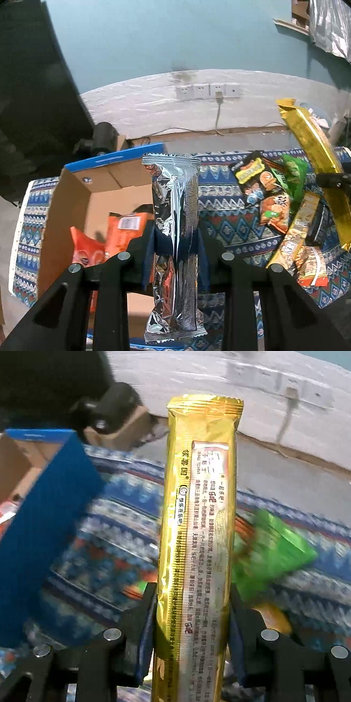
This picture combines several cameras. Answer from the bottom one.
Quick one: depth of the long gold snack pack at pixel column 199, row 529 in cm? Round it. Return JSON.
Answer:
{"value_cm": 10}
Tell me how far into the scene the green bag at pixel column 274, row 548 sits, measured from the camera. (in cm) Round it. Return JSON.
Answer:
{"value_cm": 23}
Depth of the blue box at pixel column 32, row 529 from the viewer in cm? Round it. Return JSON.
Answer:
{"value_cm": 26}
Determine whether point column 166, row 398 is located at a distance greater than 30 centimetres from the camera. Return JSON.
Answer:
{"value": true}
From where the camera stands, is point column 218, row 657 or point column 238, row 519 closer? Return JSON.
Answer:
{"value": "point column 218, row 657"}
